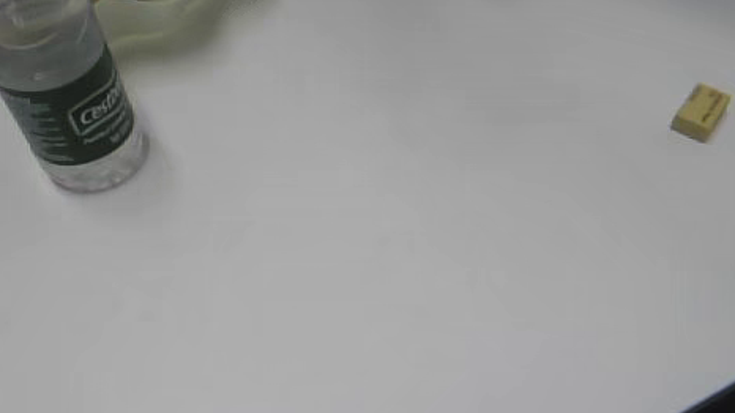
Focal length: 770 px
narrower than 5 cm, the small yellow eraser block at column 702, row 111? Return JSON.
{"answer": true}
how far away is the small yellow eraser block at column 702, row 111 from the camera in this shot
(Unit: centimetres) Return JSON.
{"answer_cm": 43.9}
